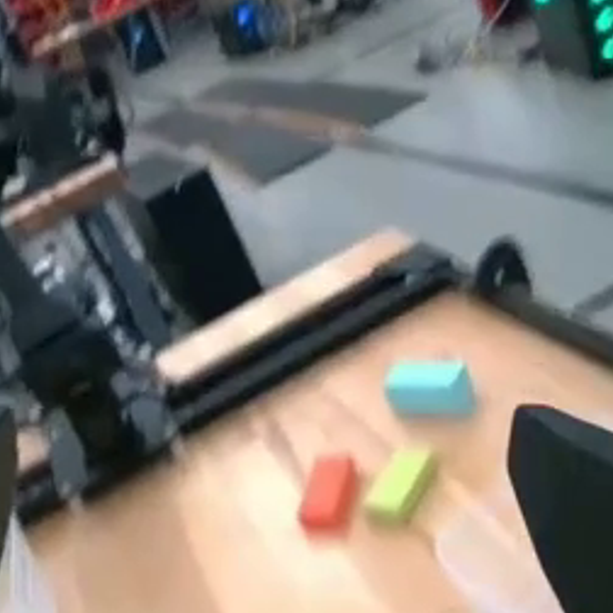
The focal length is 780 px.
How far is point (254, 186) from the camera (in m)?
4.00
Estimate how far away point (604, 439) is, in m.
0.09
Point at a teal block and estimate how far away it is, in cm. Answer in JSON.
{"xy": [429, 387], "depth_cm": 60.8}
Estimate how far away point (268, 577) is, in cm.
54.5
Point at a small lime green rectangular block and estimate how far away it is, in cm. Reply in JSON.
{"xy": [395, 492], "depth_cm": 54.4}
